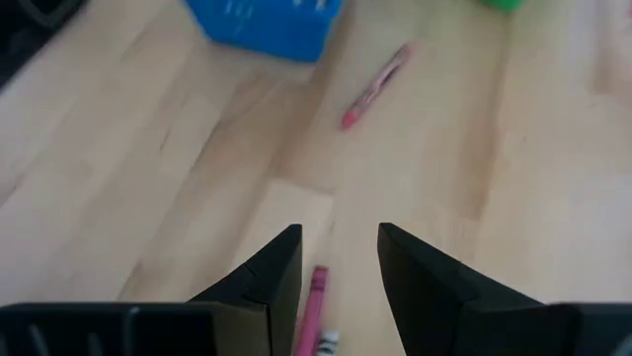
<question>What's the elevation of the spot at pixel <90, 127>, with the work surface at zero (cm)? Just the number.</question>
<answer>0.0</answer>
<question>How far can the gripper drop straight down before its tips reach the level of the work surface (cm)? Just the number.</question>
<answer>8.3</answer>
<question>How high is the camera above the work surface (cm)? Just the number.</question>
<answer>19.0</answer>
